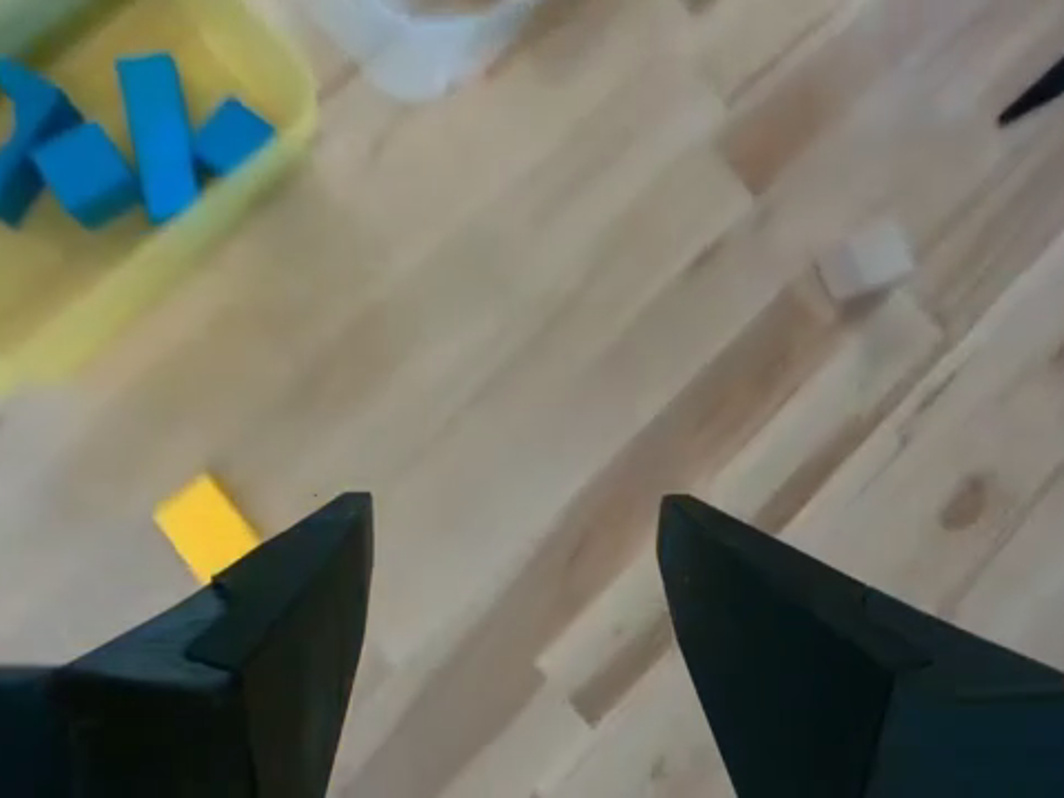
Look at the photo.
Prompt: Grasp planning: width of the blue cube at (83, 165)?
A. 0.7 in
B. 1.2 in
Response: B

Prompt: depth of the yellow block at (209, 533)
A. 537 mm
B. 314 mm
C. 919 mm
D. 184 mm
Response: B

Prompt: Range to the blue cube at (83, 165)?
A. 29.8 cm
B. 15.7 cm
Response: A

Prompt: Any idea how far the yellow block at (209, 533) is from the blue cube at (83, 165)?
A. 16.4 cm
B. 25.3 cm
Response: A

